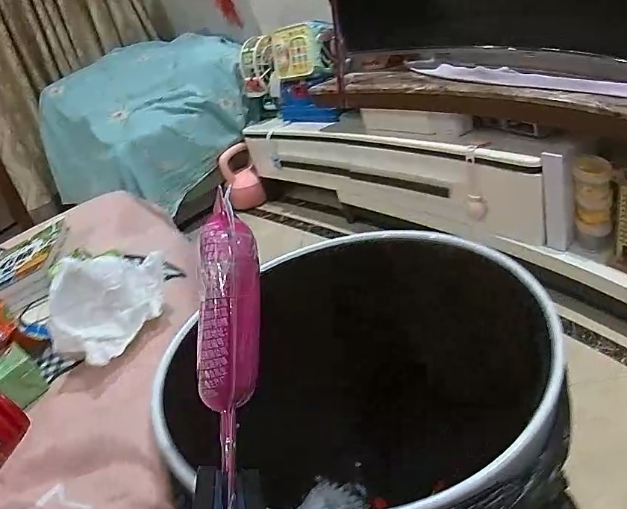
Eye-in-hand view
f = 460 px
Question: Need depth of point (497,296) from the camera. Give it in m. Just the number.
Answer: 0.241

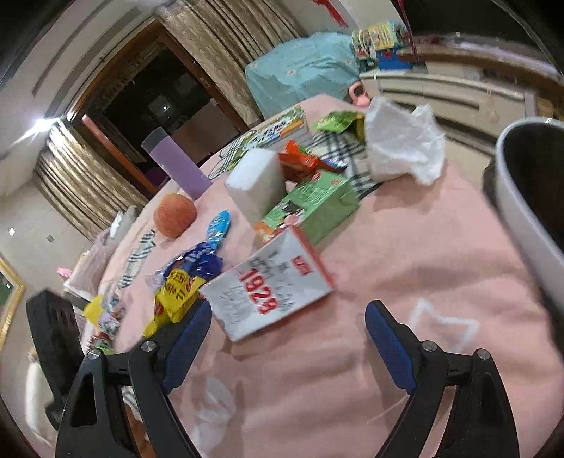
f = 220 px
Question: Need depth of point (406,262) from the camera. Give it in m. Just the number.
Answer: 0.125

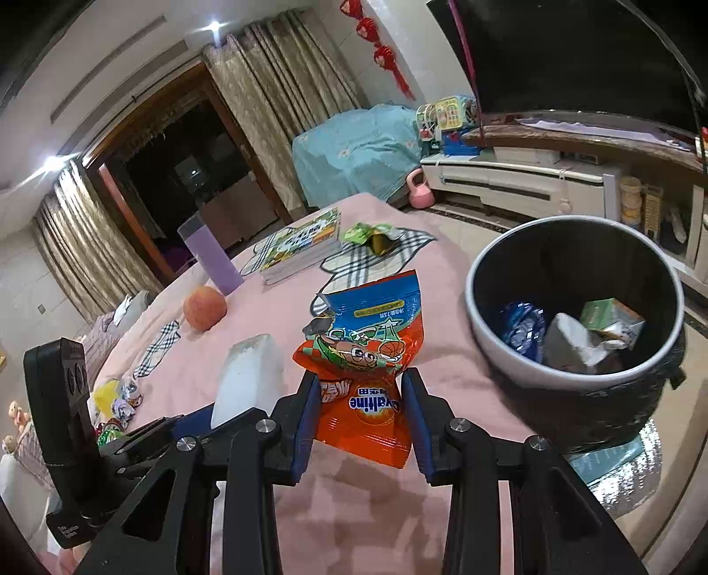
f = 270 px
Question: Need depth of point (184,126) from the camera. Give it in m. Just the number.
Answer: 2.398

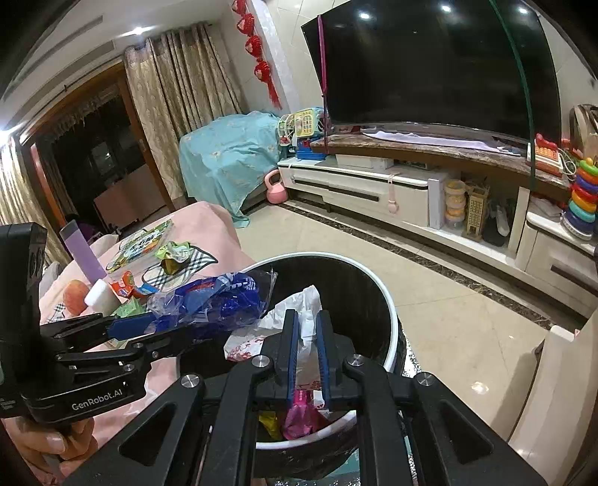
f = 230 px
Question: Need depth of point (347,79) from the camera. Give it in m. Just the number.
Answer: 0.895

